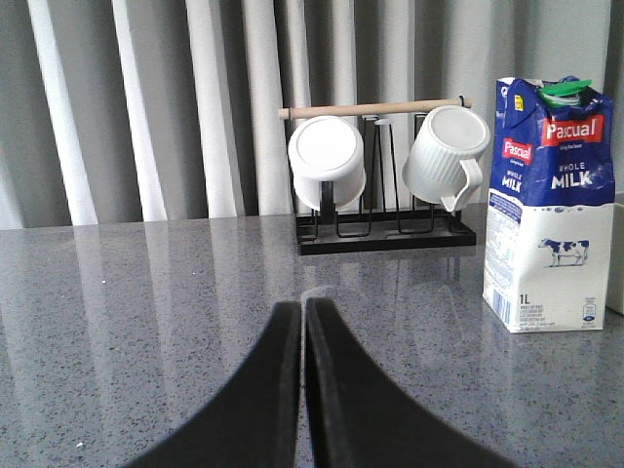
- the spot at (118, 201) z distance from camera: 79.9 cm
- the spot at (602, 194) depth value: 35.9 cm
- closer to camera (the spot at (444, 240) vs the spot at (608, 249)): the spot at (608, 249)
